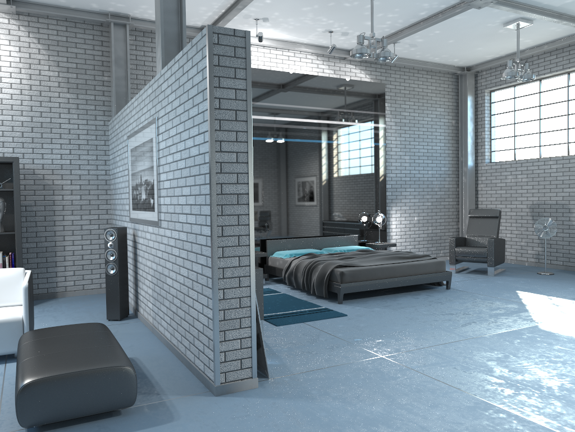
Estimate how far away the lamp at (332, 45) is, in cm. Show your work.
Edges: (331, 30), (331, 54)
True size ~ 38.7 cm
Size in the image = 54 - 30 = 24 px
Focal length ~ 500 px
Distance = focal length * true size / size in the image = 500 * 38.7 / 24 = 806.2 cm
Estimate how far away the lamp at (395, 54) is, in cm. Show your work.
Edges: (397, 42), (394, 62)
True size ~ 35.7 cm
Size in the image = sqrt((397 - 394)**2 + (62 - 42)**2) = 20 px
Distance = focal length * true size / size in the image = 500 * 35.7 / 20 = 892.5 cm
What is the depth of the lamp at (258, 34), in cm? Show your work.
Edges: (257, 18), (259, 42)
True size ~ 36.5 cm
Size in the image = sqrt((259 - 257)**2 + (42 - 18)**2) = 24 px
Distance = focal length * true size / size in the image = 500 * 36.5 / 24 = 760.4 cm
